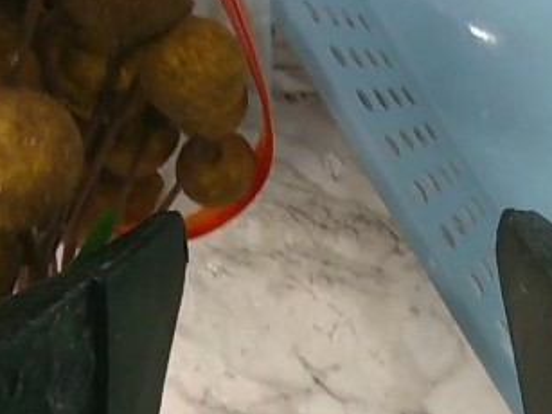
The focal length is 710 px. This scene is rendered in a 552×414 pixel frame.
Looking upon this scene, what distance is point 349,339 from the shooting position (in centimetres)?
28.6

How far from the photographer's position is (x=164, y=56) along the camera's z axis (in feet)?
0.401

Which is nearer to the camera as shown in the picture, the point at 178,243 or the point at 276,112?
the point at 178,243

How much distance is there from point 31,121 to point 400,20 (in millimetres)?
180

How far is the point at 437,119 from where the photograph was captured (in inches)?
9.95

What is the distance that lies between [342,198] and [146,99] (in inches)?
6.14

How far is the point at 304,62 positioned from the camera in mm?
189

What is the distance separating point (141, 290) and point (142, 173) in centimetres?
2.8

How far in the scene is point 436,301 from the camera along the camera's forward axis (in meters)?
0.270

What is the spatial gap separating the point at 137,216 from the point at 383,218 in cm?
14.4

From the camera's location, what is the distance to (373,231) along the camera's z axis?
27.5 cm

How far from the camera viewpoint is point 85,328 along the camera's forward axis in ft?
0.332

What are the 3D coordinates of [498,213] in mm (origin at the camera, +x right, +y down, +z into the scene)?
(80, 3, 249)

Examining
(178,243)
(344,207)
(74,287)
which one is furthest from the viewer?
(344,207)

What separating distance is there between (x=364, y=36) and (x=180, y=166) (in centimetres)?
10.8

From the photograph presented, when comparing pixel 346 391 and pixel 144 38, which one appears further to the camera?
pixel 346 391

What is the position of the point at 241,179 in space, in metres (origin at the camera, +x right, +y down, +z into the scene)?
(-0.007, -0.006, 0.152)

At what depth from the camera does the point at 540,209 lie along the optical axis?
0.805 feet

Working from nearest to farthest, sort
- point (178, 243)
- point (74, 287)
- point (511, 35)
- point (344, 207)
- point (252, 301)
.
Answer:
1. point (74, 287)
2. point (178, 243)
3. point (511, 35)
4. point (344, 207)
5. point (252, 301)

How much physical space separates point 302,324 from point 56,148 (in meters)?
0.199

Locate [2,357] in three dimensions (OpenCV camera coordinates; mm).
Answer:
(-29, 16, 82)

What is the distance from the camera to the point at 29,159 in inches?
4.12

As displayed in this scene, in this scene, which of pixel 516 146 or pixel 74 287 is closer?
pixel 74 287
